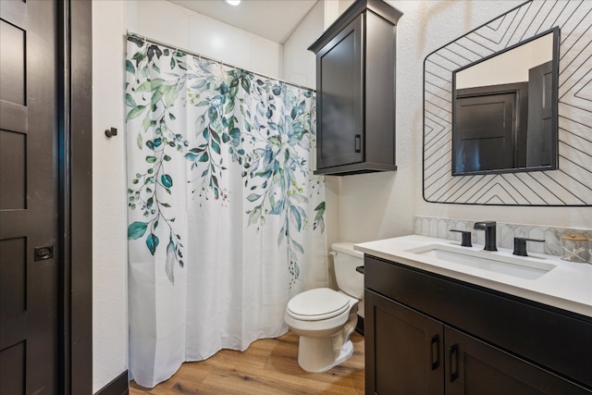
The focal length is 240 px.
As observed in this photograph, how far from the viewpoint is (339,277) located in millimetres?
1832

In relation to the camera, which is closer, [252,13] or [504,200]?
[504,200]

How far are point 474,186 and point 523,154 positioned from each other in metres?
0.24

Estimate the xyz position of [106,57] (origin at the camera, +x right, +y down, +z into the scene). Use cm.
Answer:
(-99, -73, 126)

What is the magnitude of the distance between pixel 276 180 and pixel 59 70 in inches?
50.0

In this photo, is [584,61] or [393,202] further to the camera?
[393,202]

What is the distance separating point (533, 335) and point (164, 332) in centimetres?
168

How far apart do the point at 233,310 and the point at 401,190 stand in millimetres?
1449

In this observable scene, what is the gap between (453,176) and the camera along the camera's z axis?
133 centimetres

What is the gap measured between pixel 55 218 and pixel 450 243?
1.86m

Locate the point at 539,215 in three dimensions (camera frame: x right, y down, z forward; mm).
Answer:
(1042, 75, 1033)

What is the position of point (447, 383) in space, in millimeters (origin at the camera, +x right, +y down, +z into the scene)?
(521, 640, 832)

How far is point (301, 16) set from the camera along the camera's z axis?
2248 mm

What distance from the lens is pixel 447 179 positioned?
4.48 feet

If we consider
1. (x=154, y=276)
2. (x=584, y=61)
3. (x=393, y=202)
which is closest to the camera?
(x=584, y=61)

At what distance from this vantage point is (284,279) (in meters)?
1.92

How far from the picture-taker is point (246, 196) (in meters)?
1.74

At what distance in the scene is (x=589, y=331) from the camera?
0.55 metres

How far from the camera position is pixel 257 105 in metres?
1.79

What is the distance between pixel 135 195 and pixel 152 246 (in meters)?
0.31

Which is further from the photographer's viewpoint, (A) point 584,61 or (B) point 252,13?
(B) point 252,13

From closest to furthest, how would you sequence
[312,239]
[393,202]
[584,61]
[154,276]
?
[584,61] < [154,276] < [393,202] < [312,239]

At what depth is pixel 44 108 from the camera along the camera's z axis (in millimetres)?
1018
